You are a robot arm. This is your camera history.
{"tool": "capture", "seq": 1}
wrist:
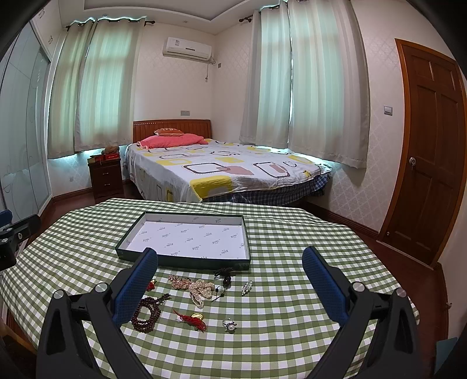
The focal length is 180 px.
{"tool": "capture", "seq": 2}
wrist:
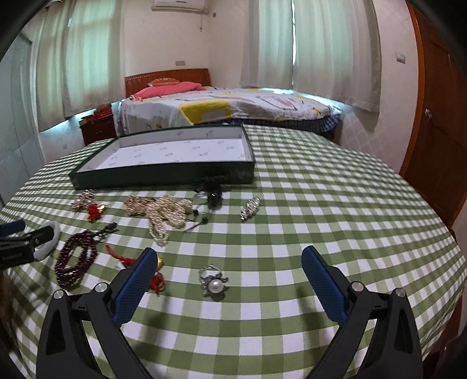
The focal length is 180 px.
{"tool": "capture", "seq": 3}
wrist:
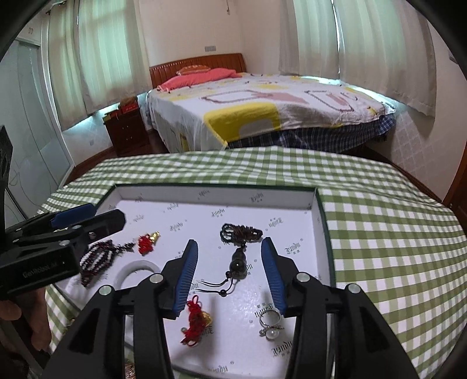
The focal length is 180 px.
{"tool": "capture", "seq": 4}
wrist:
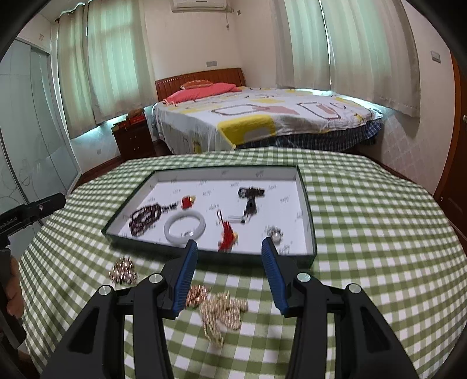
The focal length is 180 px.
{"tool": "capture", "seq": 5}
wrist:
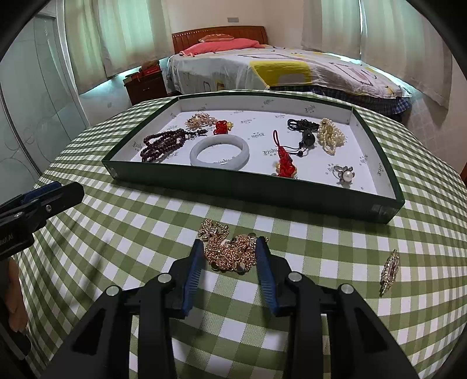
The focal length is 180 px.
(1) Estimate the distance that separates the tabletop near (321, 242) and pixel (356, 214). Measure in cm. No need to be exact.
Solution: Around 5 cm
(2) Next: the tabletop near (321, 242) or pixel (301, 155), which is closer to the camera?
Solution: The tabletop near (321, 242)
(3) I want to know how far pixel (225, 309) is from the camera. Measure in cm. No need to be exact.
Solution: Around 10 cm
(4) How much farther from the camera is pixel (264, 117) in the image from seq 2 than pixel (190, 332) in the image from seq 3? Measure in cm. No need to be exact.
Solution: 67 cm
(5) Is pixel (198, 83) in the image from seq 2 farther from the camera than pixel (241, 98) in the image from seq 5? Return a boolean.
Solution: True
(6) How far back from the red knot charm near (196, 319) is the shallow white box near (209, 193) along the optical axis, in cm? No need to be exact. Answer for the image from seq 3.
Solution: Around 12 cm
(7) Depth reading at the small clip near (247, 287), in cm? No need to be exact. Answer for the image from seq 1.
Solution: Around 33 cm
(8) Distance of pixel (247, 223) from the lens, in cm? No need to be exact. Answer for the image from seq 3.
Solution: Around 22 cm
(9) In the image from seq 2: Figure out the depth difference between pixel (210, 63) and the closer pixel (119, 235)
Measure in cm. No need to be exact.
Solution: Around 213 cm
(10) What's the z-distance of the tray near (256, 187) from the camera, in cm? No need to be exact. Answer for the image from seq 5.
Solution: Around 14 cm
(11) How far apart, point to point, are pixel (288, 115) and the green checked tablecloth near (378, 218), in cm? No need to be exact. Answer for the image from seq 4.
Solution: Around 55 cm
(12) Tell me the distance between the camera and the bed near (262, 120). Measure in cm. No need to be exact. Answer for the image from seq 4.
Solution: Around 58 cm
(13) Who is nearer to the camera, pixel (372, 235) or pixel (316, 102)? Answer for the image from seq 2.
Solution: Pixel (372, 235)
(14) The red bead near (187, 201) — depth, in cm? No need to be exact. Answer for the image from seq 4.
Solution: Around 32 cm
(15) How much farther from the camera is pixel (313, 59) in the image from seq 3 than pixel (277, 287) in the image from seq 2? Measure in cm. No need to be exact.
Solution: 100 cm
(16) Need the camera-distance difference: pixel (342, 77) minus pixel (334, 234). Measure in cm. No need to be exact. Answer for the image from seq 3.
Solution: Around 85 cm
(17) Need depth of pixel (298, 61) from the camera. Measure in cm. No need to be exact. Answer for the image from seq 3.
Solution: Around 129 cm
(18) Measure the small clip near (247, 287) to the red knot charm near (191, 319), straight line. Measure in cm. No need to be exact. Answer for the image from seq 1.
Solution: Around 13 cm
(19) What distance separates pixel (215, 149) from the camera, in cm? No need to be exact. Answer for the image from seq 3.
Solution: Around 43 cm
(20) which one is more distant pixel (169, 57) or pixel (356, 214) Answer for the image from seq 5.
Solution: Pixel (169, 57)
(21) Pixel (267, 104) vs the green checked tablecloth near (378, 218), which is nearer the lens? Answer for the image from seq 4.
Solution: The green checked tablecloth near (378, 218)
